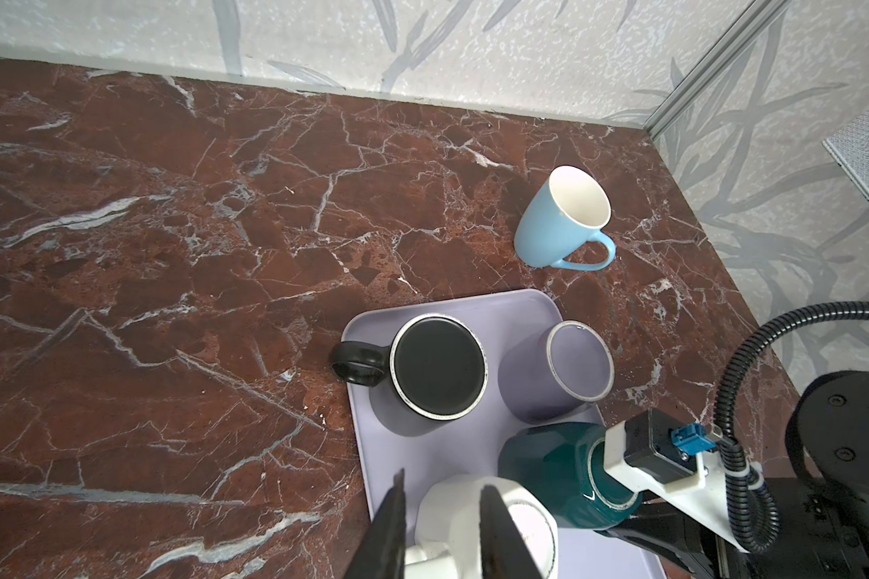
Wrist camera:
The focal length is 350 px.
Query: Suppose the lens faces south horizontally: is the teal handle @ (598, 237) more to the east or west of the image centre? Answer in JSON.
Result: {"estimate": "west"}
Query: Looking from the bottom of the picture upward, is the mug @ (443, 562) seen earlier than the teal handle @ (598, 237)? Answer in JSON.
Result: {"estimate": "yes"}
Query: Sorting items by how far they are from the camera, closest first, does the teal handle @ (598, 237) come after the mug @ (443, 562)? Answer in JSON.
Result: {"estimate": "yes"}
Query: The arm sets a ruler down so it separates the mug @ (443, 562) from the teal handle @ (598, 237). Which side of the ruler is the teal handle @ (598, 237) on in the image, left or right? Answer in JSON.
Result: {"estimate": "right"}
